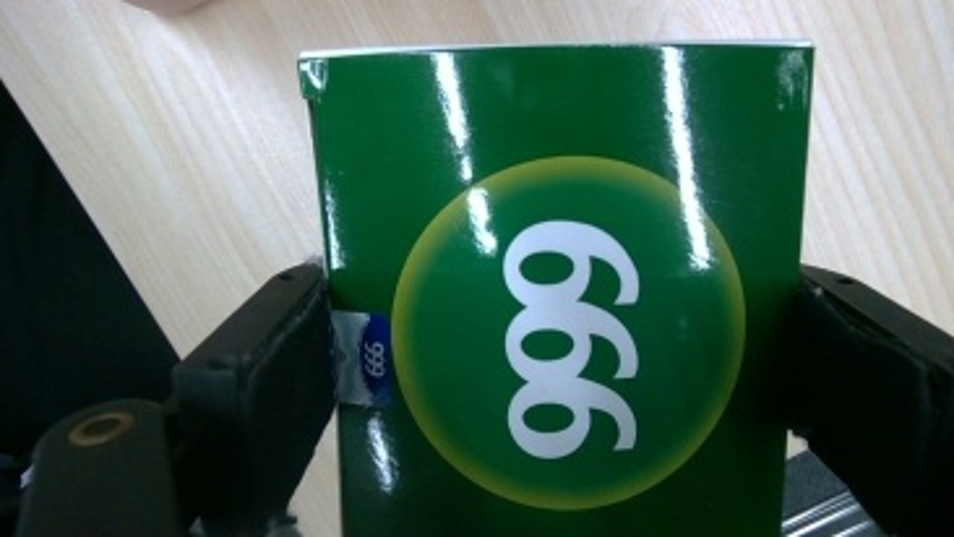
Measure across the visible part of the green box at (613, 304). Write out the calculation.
Real size ≈ 6.7 cm
Edges: (334, 304), (783, 304)
Apparent size = 783 - 334 = 449 px
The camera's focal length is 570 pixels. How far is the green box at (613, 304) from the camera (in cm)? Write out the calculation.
Depth = focal length × real size / apparent size = 570 × 6.7 / 449 = 8.5 cm
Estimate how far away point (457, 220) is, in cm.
8.0
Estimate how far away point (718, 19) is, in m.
0.240
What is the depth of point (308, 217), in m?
0.243
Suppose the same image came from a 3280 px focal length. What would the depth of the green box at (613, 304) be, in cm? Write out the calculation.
Depth = focal length × real size / apparent size = 3280 × 6.7 / 449 = 48.9 cm
